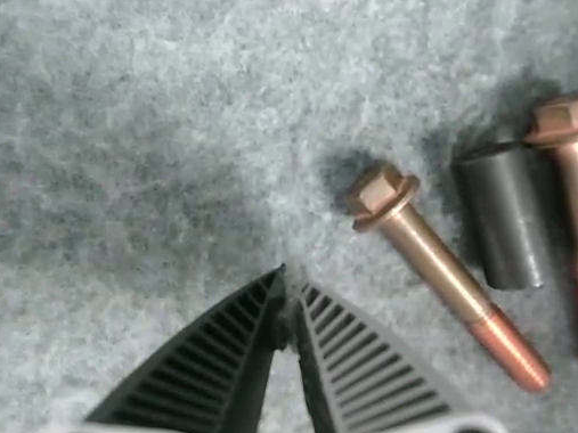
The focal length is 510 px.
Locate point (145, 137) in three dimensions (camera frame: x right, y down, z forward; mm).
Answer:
(-39, -22, 141)

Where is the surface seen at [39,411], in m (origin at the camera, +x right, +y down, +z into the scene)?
(-0.074, 0.058, 0.157)

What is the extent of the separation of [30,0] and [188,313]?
0.094m

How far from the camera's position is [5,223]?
0.489ft

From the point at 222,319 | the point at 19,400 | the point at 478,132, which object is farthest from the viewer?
the point at 19,400

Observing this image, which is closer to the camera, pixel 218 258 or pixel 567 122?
pixel 567 122

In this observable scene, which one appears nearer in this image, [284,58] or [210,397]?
[210,397]

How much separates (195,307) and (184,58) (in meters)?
0.069

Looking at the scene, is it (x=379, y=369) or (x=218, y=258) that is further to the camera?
(x=218, y=258)

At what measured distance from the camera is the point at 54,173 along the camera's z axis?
14.5 centimetres

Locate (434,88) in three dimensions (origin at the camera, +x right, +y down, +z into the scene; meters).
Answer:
(0.038, -0.033, 0.132)

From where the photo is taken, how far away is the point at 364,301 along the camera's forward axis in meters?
0.143

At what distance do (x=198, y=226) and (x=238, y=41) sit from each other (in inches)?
2.00

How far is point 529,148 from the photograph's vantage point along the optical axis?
125 millimetres

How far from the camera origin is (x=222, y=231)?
0.471 ft

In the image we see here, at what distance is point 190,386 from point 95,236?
0.071 metres

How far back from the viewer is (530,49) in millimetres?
128

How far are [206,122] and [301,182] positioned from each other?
0.030m

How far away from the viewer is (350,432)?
7.7 cm

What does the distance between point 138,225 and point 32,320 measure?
0.142 feet

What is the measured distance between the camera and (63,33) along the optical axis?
13.8 cm

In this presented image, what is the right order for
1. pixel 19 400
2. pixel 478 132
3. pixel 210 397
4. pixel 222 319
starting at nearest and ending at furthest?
1. pixel 210 397
2. pixel 222 319
3. pixel 478 132
4. pixel 19 400

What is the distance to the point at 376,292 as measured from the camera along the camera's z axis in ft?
0.466
